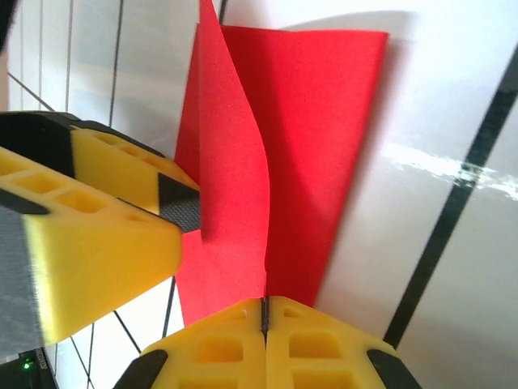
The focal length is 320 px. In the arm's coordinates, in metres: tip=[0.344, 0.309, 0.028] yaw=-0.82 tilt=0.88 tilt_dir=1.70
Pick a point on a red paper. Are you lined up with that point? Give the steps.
Red paper: pixel (308, 81)
Spot straight below the gripper: (294, 304)
Offset right in the picture ~ 0.010 m
Offset up in the picture ~ 0.068 m
Picture right, in the arm's axes = (cos(yaw), sin(yaw)) = (cos(-0.82), sin(-0.82)) = (0.682, -0.731)
Picture up, in the arm's axes = (-sin(yaw), cos(yaw)) = (0.731, 0.682)
Move = offset right * picture right + offset up * picture up = 0.010 * (0.682, -0.731) + 0.068 * (0.731, 0.682) = (0.057, 0.039) m
New position = tip + move = (0.344, 0.309) + (0.057, 0.039) = (0.401, 0.348) m
Distance to move = sqrt(0.057**2 + 0.039**2) = 0.069 m
Lined up (within 0.02 m)? 0.069 >= 0.02, so no
